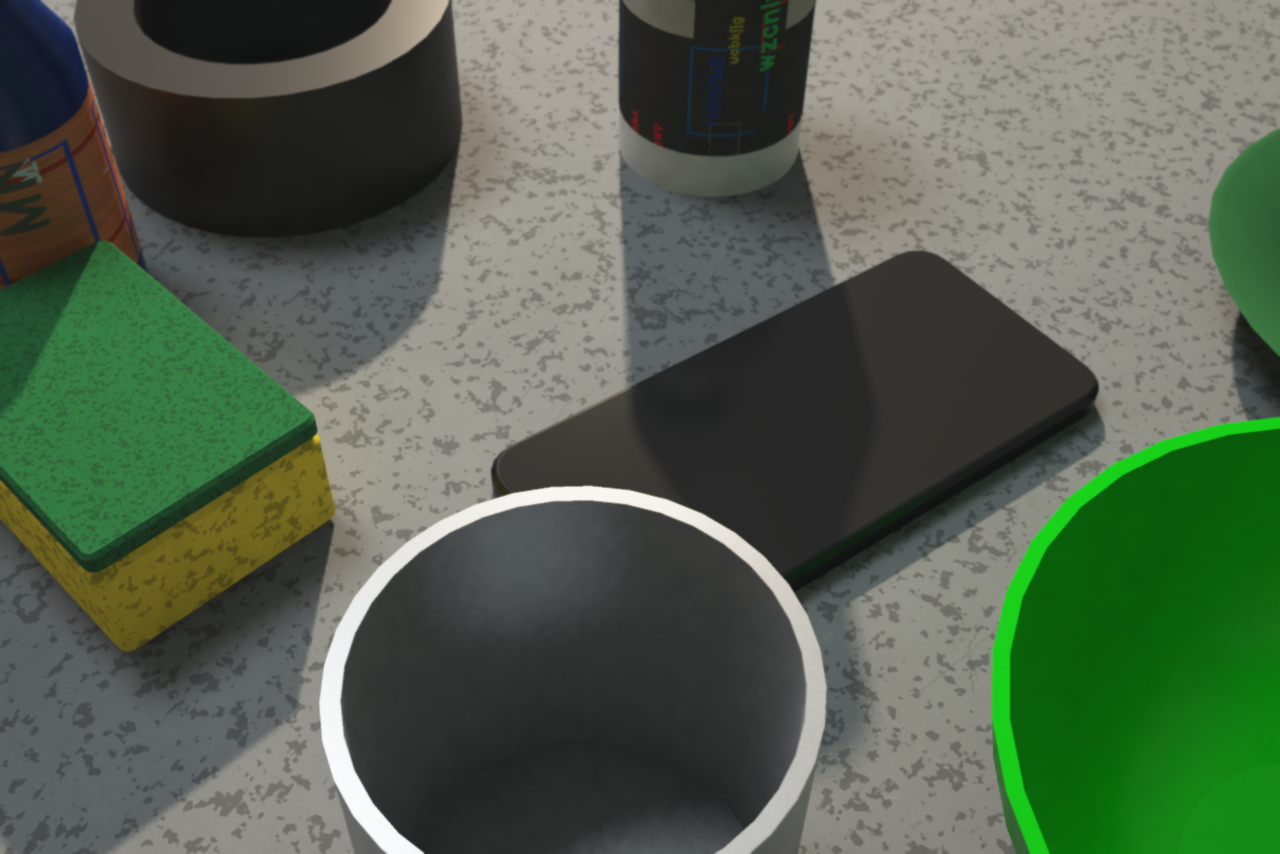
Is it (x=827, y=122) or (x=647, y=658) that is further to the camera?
(x=827, y=122)

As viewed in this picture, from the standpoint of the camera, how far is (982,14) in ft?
1.669

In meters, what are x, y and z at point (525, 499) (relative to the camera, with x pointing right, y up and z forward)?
(-0.020, -0.012, 0.240)

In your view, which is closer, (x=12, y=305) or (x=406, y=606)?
(x=406, y=606)

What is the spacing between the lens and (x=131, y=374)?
324 mm

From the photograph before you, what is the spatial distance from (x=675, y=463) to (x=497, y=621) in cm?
9.6

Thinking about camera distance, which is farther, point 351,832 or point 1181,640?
point 1181,640

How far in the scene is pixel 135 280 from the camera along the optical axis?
347mm

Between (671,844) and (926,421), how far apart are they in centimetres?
13.2

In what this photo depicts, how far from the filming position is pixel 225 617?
12.65 inches

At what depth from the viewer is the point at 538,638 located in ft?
0.877

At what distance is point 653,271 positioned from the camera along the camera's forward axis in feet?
1.336

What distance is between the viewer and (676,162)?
16.75 inches

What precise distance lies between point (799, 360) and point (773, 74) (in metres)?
0.092

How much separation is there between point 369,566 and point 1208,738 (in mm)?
190

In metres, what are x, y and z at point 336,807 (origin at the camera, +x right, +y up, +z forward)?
(-0.062, -0.078, 0.289)

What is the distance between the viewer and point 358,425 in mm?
363

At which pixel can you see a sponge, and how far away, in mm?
(144, 446), 309 mm
